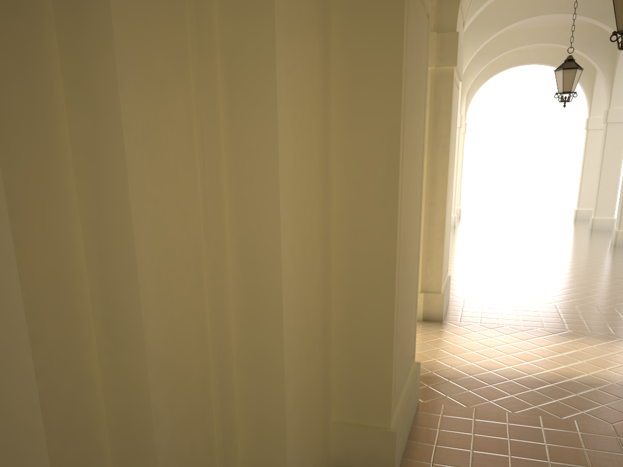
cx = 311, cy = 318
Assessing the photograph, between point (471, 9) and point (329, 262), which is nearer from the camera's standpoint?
point (329, 262)

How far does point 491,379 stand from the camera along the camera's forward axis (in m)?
5.92

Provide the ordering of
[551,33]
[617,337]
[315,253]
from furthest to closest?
[551,33] → [617,337] → [315,253]

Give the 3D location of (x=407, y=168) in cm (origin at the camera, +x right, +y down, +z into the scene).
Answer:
(69, -107, 382)

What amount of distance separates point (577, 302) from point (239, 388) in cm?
785

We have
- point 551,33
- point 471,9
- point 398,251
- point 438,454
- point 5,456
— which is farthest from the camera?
point 551,33

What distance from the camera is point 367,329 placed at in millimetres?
3822

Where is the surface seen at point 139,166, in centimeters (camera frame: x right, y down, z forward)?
(-70, -61, 215)

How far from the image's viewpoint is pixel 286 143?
2.75 m

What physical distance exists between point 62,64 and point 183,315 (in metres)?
1.14

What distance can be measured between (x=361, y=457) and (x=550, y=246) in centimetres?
1329

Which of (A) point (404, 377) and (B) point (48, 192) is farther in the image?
(A) point (404, 377)

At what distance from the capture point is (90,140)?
210 cm

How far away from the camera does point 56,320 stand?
2.13m

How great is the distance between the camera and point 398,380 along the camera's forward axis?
416cm

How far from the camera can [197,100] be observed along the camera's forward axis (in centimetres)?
250

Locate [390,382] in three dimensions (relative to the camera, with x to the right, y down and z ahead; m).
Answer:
(0.57, 0.47, 3.88)

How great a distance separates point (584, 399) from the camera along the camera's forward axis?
17.7 ft

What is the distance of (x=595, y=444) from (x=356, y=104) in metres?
3.44

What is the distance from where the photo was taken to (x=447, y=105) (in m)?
7.37

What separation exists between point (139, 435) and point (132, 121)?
1.35 m

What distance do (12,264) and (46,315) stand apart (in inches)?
9.6

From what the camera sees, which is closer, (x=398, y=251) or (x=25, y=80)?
(x=25, y=80)
